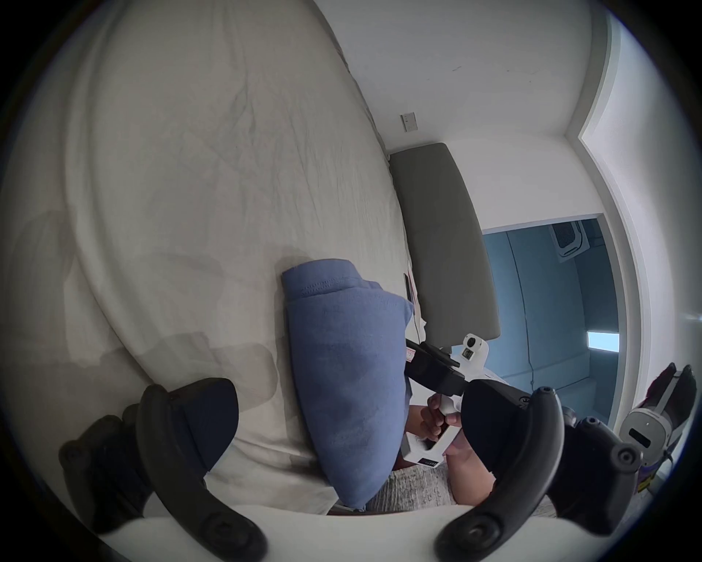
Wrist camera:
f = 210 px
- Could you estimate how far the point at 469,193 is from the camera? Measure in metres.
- 1.246 m
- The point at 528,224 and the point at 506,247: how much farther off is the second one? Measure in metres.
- 3.490 m
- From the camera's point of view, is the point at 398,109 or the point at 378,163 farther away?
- the point at 398,109
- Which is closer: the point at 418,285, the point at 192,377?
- the point at 192,377
